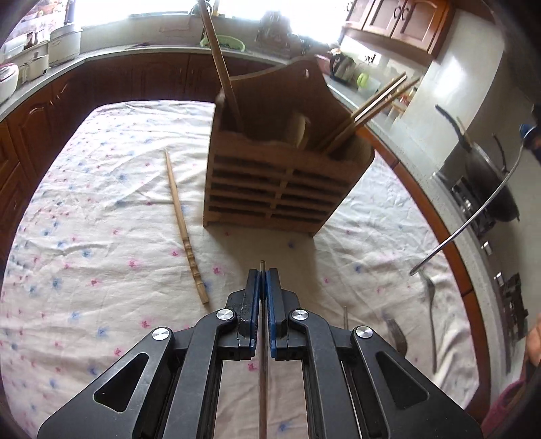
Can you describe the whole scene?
A whitish table stands in a kitchen, with a slatted wooden holder on it that has long utensils sticking out of the top. Thin sticks and metal utensils are around it, and a black gripper is in the foreground. Dark wooden cabinets and a counter with pots on it run along the background.
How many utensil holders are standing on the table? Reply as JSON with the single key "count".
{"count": 1}
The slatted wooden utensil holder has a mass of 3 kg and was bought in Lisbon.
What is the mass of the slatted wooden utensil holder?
The slatted wooden utensil holder has a mass of 3 kg.
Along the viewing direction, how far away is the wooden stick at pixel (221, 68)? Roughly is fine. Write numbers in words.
thirteen centimetres
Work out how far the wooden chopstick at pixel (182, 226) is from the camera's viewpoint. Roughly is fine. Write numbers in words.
twenty-two centimetres
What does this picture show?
It shows a kitchen table holding a wooden utensil holder and some thin sticks, with a dark gripper reaching in from the bottom.
